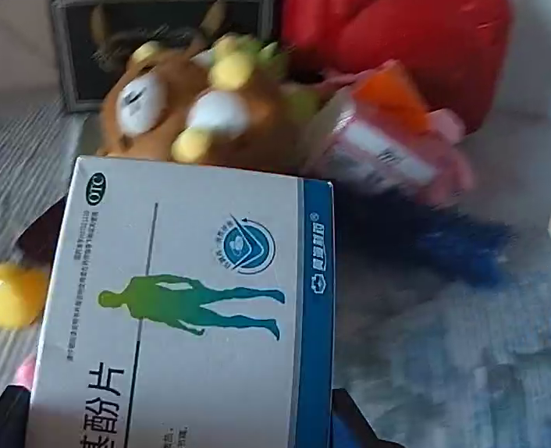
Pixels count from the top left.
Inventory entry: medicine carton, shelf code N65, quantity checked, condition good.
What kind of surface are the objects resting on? They are on a pale grey-blue surface that looks like patterned fabric.
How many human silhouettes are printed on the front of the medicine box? One
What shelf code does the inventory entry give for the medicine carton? Shelf code N65
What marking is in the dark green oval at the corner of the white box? The oval is marked with the letters OTC.
Please determine whether the brown plush near column 173, row 108 is closer to the camera than the spot near column 158, row 15. True or false? True
